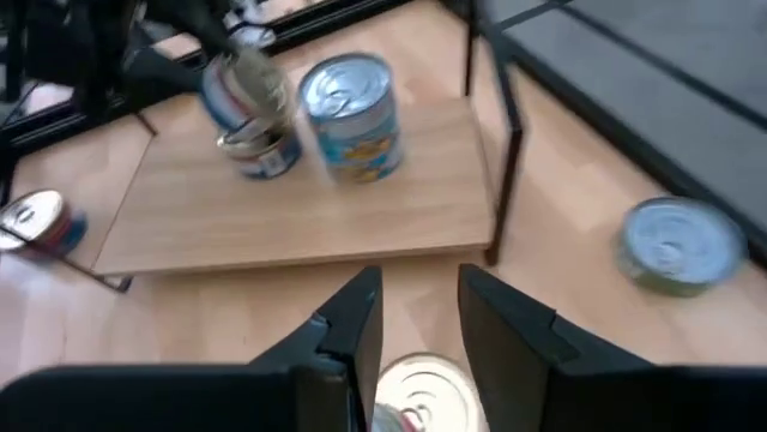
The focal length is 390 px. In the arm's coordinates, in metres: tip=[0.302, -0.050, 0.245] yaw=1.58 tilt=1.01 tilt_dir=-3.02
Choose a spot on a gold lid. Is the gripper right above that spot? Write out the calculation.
Gold lid: pixel (418, 390)
Where the gripper would land: (449, 417)
Offset right in the image ≈ -0.021 m
Offset up in the image ≈ 0.018 m
Image right, in the arm's axes = (cos(yaw), sin(yaw)) = (cos(1.58), sin(1.58)) = (-0.009, 1.000)
Image up, in the arm's axes = (-sin(yaw), cos(yaw)) = (-1.000, -0.009)
Move = offset right × image right + offset up × image up = -0.021 × (-0.009, 1.000) + 0.018 × (-1.000, -0.009) = (-0.018, -0.021) m
Target = tip + move = (0.302, -0.050) + (-0.018, -0.021) = (0.284, -0.071) m
Distance to move = √((-0.018)² + (-0.021)²) = 0.028 m
Lined up (within 0.02 m)? 0.028 ≥ 0.02, so no
